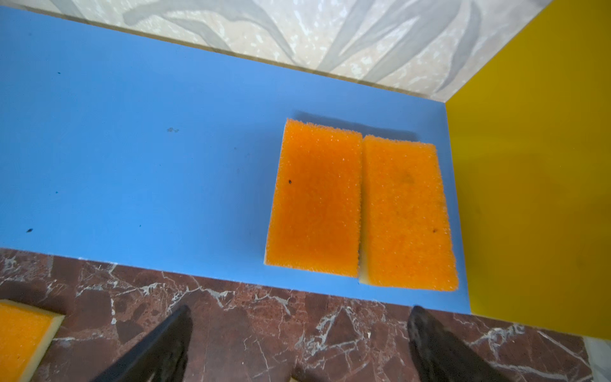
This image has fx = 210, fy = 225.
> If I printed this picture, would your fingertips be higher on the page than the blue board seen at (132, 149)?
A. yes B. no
B.
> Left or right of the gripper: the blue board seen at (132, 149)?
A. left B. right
A.
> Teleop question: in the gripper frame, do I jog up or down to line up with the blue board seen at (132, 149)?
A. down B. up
B.
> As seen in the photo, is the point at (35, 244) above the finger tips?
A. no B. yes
B.
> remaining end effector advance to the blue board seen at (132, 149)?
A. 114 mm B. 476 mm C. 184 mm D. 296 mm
A.
